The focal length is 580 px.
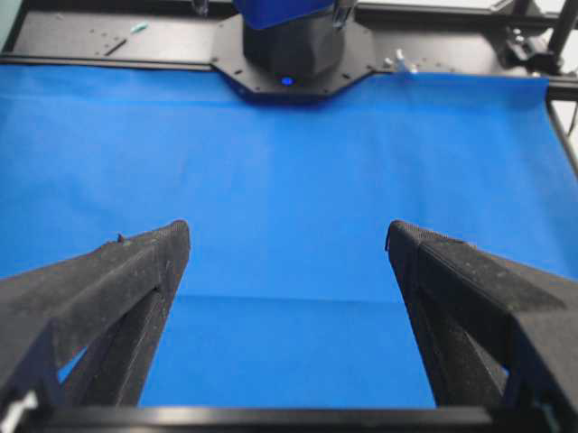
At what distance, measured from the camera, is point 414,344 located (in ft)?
1.537

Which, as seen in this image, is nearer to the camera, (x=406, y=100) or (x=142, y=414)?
(x=142, y=414)

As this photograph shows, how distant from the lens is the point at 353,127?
641 mm

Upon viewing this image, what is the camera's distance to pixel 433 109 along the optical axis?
667mm

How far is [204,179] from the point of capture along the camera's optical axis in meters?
0.581

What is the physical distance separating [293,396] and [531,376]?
1.201 feet

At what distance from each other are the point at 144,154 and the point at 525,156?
408mm

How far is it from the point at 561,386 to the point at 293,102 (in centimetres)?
60.0

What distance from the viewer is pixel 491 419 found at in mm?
82

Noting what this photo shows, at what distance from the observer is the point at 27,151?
59.9 cm

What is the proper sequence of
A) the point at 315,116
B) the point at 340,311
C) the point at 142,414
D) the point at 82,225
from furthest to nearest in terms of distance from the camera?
1. the point at 315,116
2. the point at 82,225
3. the point at 340,311
4. the point at 142,414

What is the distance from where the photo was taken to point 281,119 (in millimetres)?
646

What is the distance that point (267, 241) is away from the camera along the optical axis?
532 millimetres

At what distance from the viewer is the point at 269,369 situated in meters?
0.449

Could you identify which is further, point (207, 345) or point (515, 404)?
point (207, 345)

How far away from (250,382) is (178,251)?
0.308m

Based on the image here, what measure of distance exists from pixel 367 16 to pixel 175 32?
26.5cm

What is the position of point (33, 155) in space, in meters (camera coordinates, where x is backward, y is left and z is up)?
(-0.596, 0.255, 0.060)

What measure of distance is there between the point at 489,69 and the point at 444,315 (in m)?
0.674

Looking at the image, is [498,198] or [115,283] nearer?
[115,283]

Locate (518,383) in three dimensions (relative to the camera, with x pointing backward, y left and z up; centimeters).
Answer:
(-9.0, -3.8, -2.7)

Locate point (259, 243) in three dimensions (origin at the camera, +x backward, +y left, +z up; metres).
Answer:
(-0.530, 0.018, -0.028)

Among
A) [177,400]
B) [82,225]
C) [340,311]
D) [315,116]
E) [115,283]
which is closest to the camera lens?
[115,283]
